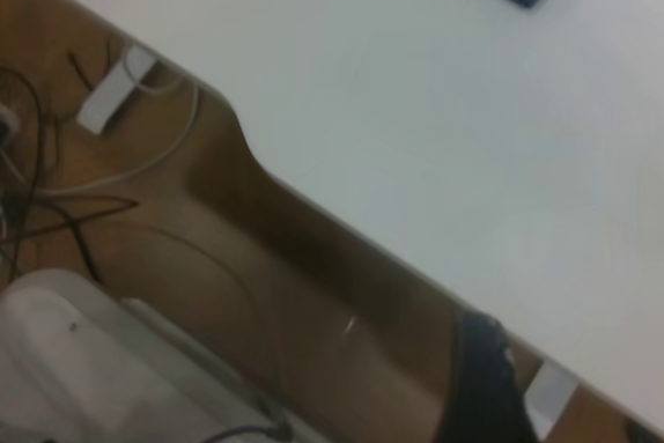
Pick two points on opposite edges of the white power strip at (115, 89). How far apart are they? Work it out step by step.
Actual size ~ 7.2 cm
Opposite edges: (102, 79), (128, 99)
Size in the image = sqrt((128 - 102)**2 + (99 - 79)**2) = 33 px
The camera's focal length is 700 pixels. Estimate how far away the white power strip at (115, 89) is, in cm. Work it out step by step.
Distance = focal length * actual size / size in the image = 700 * 7.2 / 33 = 152.7 cm
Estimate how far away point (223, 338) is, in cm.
132.1
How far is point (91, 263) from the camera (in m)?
1.388
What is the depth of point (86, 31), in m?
1.543
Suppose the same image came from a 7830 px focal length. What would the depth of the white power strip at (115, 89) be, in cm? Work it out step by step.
Distance = focal length * actual size / size in the image = 7830 * 7.2 / 33 = 1708.4 cm
